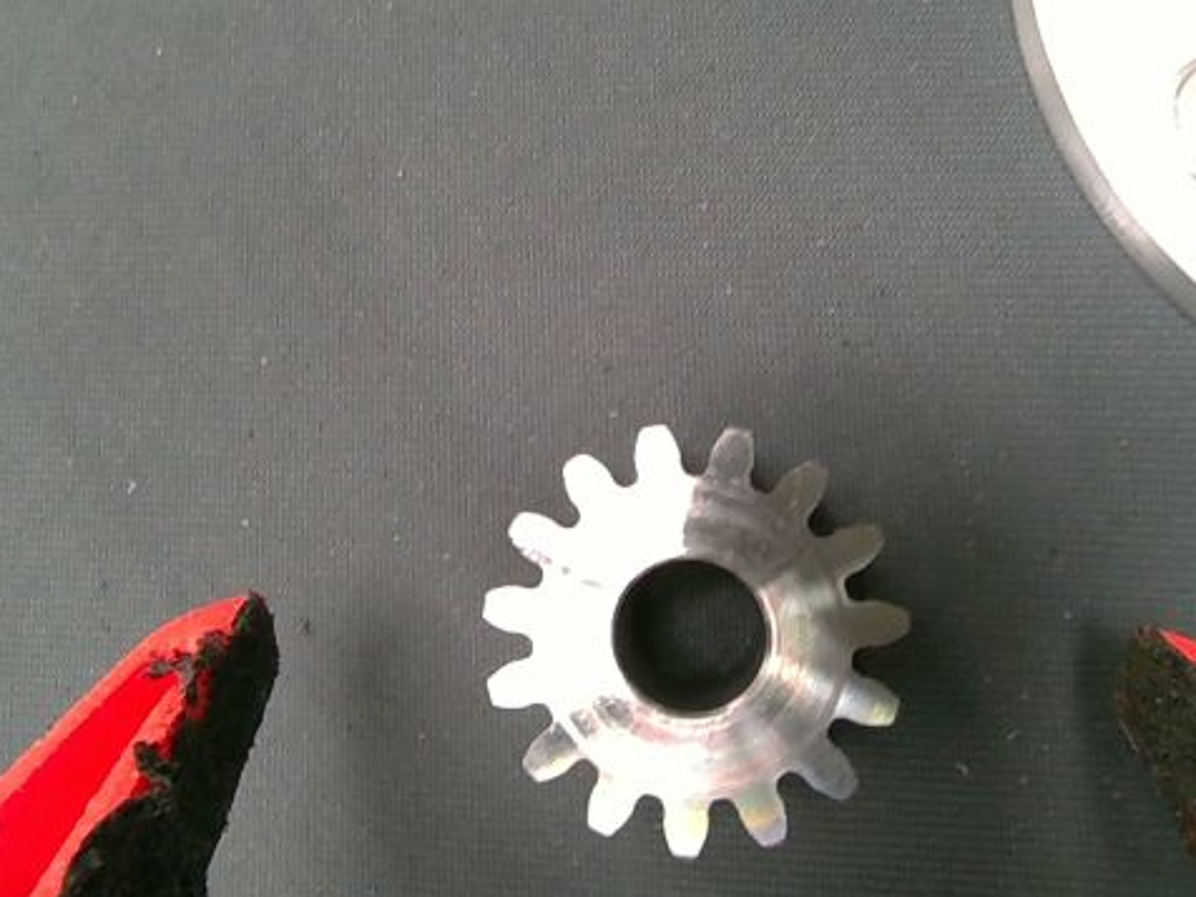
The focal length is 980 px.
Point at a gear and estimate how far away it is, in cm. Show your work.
Pixel: (689, 760)
Edges: (697, 476), (697, 853)
Span in pixels = 853 - 476 = 377 px
Real span ≈ 3.6 cm
Depth = focal length × real span / span in pixels = 980 × 3.6 / 377 = 9.4 cm
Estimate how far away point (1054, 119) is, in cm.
11.9
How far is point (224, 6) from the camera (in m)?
0.134
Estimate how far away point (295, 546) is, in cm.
12.3
